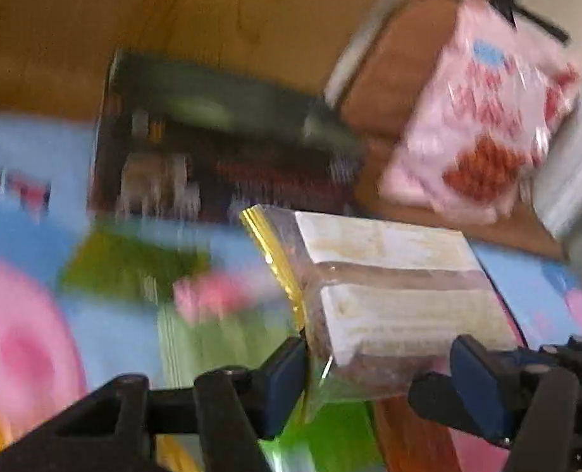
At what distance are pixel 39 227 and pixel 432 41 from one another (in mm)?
415

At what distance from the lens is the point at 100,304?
0.247 m

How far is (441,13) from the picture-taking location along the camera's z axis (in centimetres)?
44.3

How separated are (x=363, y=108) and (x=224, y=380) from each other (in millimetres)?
449

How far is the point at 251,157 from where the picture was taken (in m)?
0.316

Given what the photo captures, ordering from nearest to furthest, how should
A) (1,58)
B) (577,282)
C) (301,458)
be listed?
(301,458) → (1,58) → (577,282)

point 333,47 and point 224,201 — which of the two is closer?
point 224,201

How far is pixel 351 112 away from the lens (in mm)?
506

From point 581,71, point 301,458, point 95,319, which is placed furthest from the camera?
point 581,71

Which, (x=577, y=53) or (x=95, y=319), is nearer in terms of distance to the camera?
(x=95, y=319)

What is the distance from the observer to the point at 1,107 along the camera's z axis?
36.2 cm

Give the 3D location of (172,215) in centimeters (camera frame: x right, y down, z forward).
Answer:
(-8.3, -1.4, 32.1)

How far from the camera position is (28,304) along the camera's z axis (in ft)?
0.743

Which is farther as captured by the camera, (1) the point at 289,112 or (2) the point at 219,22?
(2) the point at 219,22

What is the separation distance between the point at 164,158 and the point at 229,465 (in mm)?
251

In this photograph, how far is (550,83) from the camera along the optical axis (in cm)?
46.6

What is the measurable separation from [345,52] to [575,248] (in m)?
0.474

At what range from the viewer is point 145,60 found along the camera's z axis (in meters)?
0.344

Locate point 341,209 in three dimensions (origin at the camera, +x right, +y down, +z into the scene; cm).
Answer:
(4.0, -2.1, 37.5)

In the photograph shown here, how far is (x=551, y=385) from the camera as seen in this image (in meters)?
0.081

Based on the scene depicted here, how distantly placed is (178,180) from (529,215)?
514 mm

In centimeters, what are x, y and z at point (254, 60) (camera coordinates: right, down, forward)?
(-4.1, -17.4, 44.8)

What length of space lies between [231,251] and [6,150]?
199 mm
